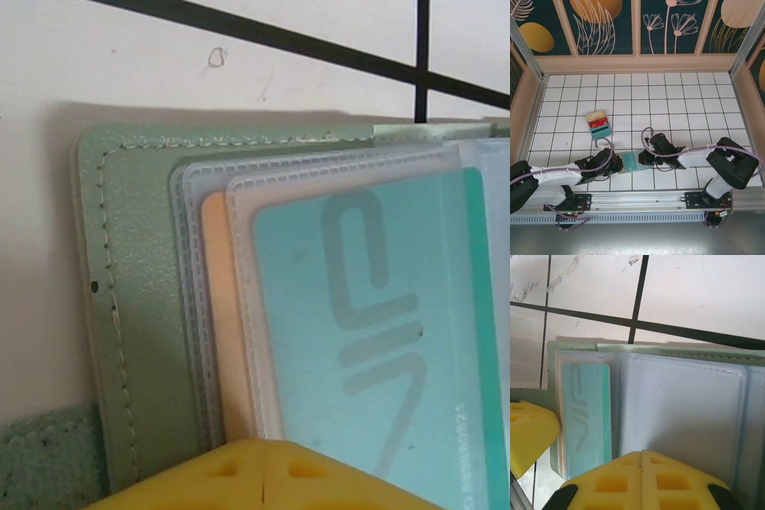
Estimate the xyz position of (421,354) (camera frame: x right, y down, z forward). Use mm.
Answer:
(32, 19, 112)

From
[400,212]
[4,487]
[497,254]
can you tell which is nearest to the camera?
[4,487]

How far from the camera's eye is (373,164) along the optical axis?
0.344 feet

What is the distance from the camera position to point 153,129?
89 mm

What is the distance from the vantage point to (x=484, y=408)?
12.5 cm

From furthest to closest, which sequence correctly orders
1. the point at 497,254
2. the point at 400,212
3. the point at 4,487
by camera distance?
the point at 497,254 > the point at 400,212 > the point at 4,487

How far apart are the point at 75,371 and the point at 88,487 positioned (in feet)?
0.058

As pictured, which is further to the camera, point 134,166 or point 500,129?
point 500,129

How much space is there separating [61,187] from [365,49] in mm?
68

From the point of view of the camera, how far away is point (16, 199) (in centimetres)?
8.0

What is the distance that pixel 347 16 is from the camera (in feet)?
0.371

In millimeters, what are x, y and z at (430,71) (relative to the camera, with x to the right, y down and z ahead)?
(39, -41, 127)

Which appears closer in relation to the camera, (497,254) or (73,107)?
(73,107)

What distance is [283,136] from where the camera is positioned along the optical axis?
3.97 inches

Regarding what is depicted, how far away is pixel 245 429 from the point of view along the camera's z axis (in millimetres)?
92

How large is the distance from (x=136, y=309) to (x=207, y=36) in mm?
47

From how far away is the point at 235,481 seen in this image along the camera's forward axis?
0.076 metres

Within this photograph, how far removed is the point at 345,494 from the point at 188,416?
2.8 cm

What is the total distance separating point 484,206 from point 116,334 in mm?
84

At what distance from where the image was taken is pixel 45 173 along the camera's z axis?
0.082 metres

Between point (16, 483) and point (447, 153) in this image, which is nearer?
point (16, 483)

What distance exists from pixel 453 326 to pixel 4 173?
88 millimetres

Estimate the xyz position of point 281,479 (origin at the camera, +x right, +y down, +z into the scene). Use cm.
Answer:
(0.4, 3.0, 7.7)
